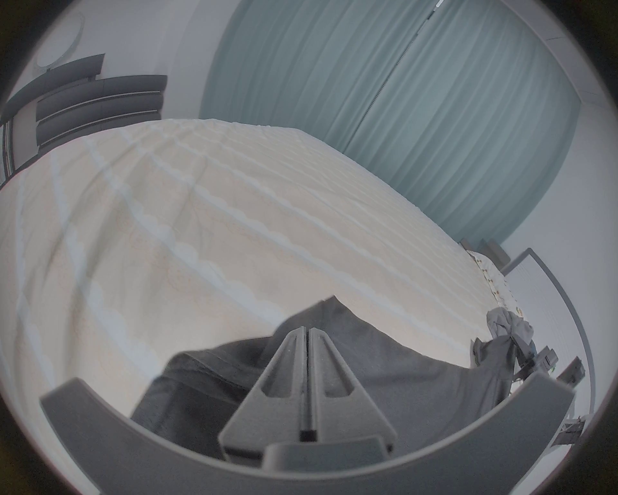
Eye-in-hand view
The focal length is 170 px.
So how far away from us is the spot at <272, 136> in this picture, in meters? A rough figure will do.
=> 0.52 meters
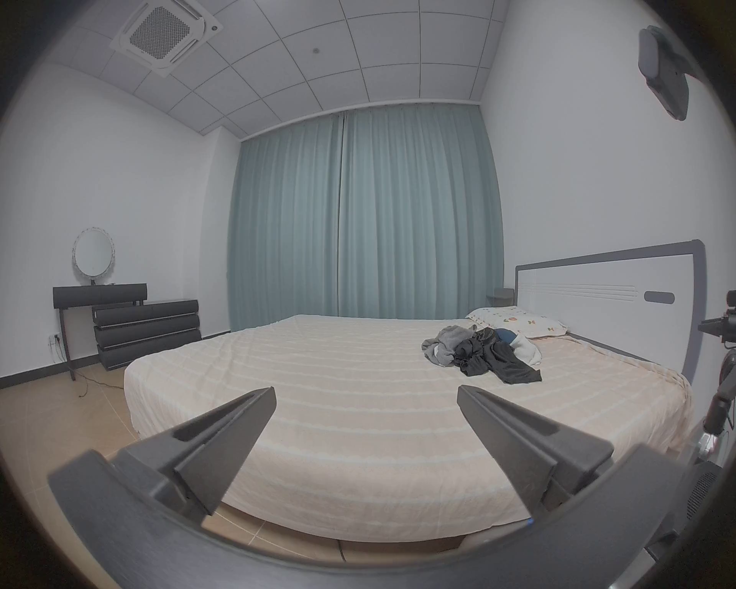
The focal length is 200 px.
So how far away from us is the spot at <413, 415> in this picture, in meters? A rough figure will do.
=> 0.41 meters
